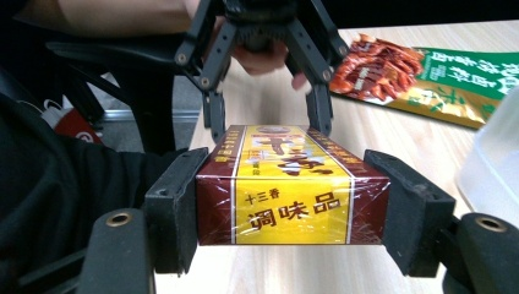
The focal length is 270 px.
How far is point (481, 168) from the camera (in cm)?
19.1
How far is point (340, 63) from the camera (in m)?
0.190
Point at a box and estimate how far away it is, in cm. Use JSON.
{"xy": [289, 191], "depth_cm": 7.4}
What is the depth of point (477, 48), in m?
0.384
